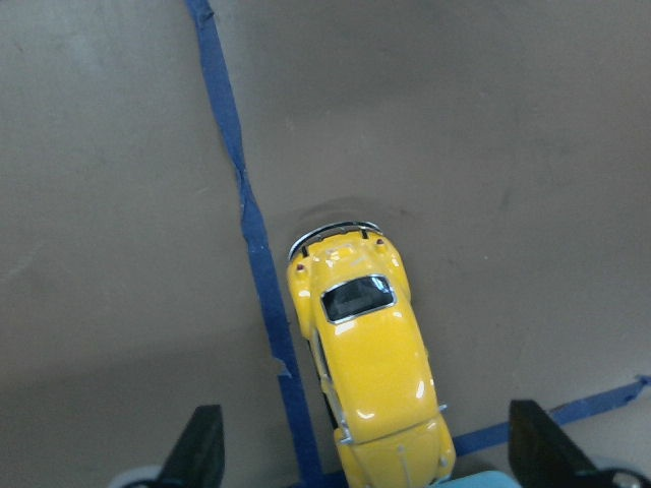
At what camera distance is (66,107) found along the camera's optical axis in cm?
19.2

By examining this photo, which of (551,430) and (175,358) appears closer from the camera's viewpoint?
(551,430)

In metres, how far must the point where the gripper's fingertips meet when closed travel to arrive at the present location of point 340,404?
0.022

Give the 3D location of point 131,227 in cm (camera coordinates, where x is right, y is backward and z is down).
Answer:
(-8.2, -19.9, -0.7)

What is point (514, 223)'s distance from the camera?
0.217m

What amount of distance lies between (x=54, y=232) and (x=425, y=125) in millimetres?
164

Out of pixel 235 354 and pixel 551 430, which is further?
pixel 235 354

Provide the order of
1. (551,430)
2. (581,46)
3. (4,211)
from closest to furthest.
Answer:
(551,430) → (4,211) → (581,46)

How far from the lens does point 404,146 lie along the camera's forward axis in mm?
209

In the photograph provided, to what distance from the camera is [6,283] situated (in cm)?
19.5

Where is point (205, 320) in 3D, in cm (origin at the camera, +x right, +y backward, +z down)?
(-5.3, -20.5, 3.3)

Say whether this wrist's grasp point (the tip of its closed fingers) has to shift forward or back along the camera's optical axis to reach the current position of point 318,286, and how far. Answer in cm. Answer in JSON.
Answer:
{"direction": "forward", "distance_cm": 2.3}

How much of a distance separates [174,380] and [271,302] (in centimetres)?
5.4

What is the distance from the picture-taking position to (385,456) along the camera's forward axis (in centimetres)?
18.4

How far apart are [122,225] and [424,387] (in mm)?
139

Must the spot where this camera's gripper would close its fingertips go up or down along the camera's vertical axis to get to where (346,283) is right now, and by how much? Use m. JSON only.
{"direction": "up", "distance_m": 0.043}

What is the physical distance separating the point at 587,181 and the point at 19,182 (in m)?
0.248

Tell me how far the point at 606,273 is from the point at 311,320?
14.5 centimetres

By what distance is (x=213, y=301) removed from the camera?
20.5cm

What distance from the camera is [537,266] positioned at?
0.220 m

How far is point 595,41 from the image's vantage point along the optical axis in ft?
0.703

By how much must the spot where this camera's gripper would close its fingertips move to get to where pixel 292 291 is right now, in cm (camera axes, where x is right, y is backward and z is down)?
(-2.6, -3.1, -3.9)

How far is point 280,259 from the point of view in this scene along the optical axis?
20.7 cm

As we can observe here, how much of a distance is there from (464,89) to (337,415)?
15.0 centimetres

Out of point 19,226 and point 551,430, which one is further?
point 19,226

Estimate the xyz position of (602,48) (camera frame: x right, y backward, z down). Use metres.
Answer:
(0.126, -0.215, -0.090)

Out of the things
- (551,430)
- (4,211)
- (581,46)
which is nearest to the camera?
(551,430)
